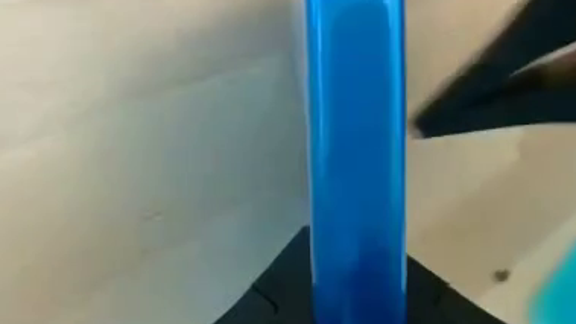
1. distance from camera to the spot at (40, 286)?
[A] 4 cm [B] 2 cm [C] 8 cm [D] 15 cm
D
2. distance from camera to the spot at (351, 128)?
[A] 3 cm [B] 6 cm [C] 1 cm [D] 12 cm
B
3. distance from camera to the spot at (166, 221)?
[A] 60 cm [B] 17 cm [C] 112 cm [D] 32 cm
B
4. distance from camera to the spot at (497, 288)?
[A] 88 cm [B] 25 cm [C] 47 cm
B
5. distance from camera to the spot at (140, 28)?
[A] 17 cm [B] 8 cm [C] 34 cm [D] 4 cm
A
